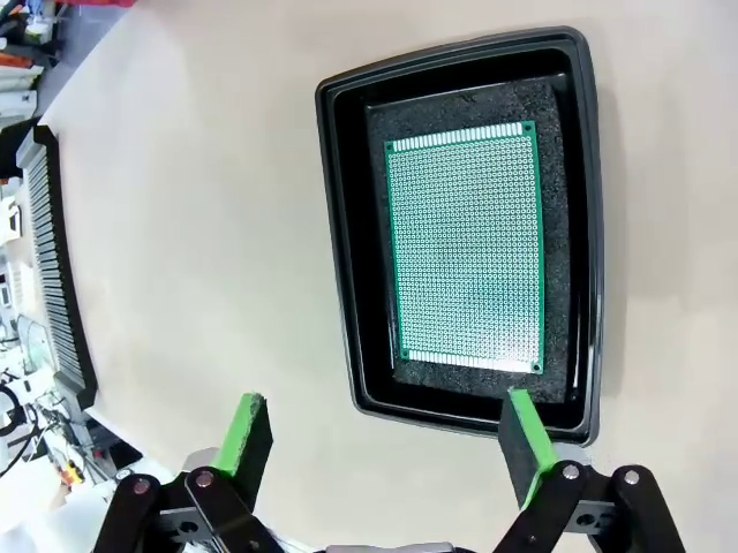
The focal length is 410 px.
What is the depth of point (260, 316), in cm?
31.1
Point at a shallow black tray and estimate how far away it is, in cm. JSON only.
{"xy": [555, 54], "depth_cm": 14.5}
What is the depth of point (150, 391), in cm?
46.3
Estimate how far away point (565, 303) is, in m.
0.177
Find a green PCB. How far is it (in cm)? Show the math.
Location: (465, 184)
Edge pixels: (459, 130), (477, 366)
Size in pixels = √((477 − 459)² + (366 − 130)²) = 237 px
Physical size ≈ 12.0 cm
Distance from the camera = focal length × physical size / size in pixels = 410 × 12.0 / 237 = 20.8 cm
